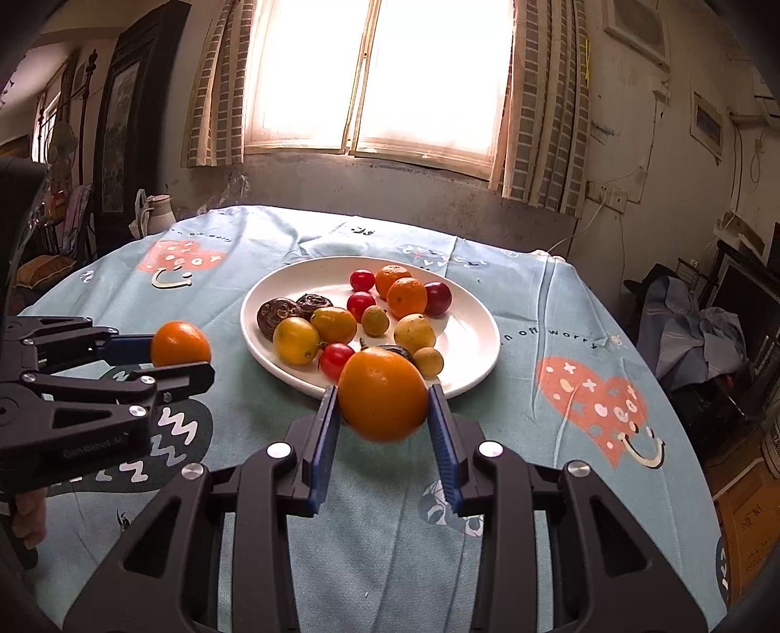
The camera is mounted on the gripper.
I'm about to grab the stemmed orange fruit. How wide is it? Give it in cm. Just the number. 3.3
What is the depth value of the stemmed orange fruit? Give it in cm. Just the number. 10.4
